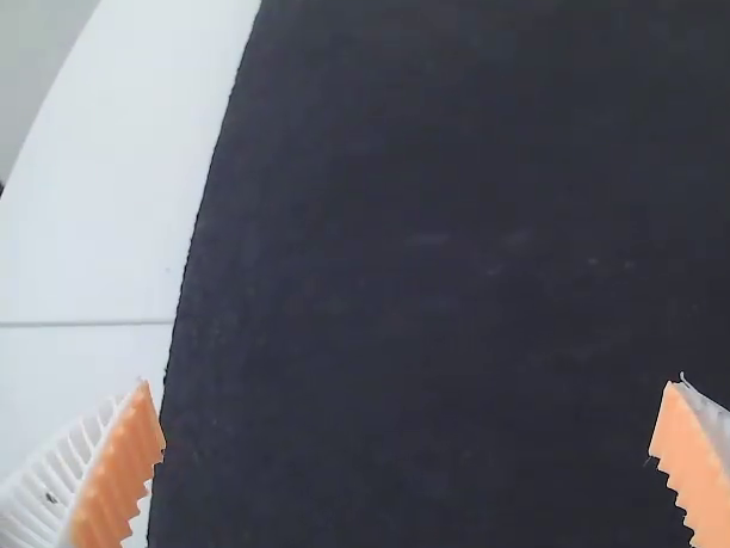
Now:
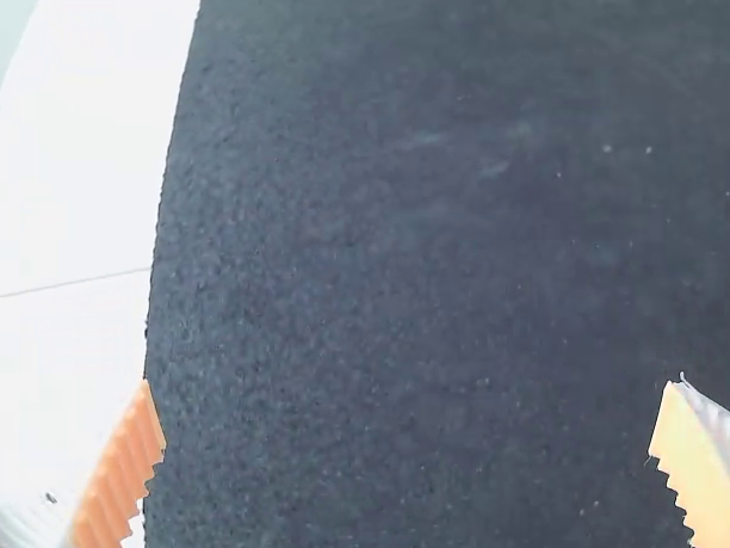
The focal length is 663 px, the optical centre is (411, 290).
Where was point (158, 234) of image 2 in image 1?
[182, 293]
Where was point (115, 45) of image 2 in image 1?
[146, 110]
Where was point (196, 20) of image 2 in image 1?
[226, 99]
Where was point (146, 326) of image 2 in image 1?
[165, 374]
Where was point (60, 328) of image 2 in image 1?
[81, 366]
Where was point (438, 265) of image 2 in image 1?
[431, 345]
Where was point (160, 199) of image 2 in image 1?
[186, 262]
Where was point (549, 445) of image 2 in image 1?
[516, 502]
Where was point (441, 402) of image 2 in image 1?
[426, 461]
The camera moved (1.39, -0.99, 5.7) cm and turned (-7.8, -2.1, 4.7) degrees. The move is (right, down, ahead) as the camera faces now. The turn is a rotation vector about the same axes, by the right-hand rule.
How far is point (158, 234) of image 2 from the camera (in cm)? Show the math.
Same point in image 1: (182, 293)
Lens distortion: too large to triangulate
Depth by eye ≈ 39.8 cm
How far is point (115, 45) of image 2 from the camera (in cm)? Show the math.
Same point in image 1: (146, 110)
Lens distortion: too large to triangulate
Depth by eye ≈ 50.6 cm
